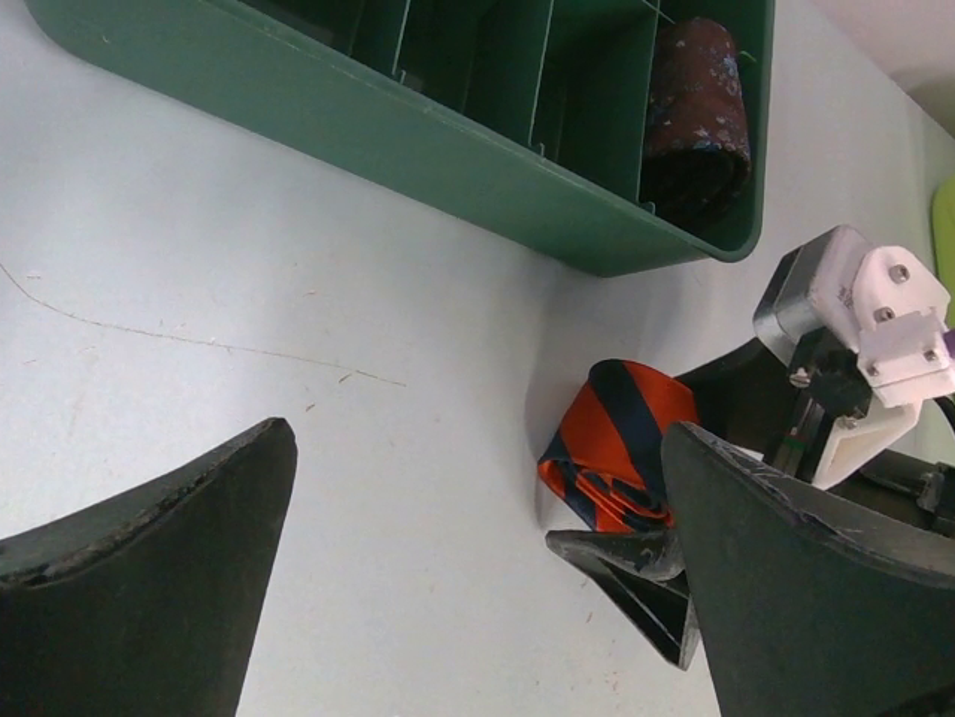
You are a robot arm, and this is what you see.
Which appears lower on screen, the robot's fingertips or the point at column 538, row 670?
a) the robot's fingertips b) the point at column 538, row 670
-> b
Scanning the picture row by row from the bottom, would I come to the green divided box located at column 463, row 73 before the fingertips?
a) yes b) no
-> b
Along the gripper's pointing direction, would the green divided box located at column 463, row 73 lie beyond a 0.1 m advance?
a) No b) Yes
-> b
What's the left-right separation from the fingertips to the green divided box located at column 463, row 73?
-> left: 0.007 m
